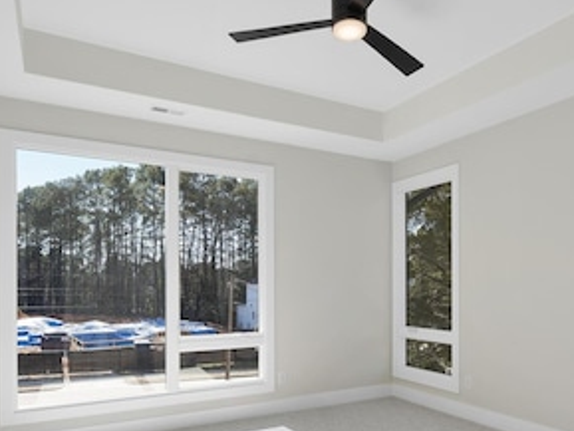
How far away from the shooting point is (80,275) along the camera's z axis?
4.09 m

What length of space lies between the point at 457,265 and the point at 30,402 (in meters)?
3.63

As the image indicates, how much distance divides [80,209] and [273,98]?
1.75 metres

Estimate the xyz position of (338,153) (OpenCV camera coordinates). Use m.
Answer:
(0.55, -0.57, 5.20)

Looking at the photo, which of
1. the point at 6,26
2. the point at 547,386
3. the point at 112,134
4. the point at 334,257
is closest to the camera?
the point at 6,26

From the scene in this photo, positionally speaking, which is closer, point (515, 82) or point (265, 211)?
point (515, 82)

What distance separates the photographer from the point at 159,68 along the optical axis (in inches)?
154

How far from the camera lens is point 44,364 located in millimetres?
3862

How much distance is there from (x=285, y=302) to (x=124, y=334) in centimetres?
143

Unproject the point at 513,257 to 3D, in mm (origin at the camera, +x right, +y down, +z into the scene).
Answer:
(1840, 351, 3937)

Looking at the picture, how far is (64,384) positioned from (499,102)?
12.7 feet

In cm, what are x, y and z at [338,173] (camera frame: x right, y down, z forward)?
(55, -38, 518)

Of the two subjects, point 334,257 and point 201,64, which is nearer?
point 201,64

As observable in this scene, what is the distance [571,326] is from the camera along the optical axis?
3396 millimetres

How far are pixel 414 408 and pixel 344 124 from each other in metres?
2.73

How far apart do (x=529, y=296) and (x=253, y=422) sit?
99.4 inches

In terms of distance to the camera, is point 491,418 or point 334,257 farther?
point 334,257

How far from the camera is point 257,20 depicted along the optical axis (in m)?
3.34

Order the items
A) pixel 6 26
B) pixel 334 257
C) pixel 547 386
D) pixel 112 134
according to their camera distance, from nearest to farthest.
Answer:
pixel 6 26, pixel 547 386, pixel 112 134, pixel 334 257

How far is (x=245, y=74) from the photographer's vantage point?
13.5 feet

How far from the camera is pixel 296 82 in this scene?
4.24 meters

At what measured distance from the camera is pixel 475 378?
13.5 feet

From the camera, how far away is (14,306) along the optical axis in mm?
3749
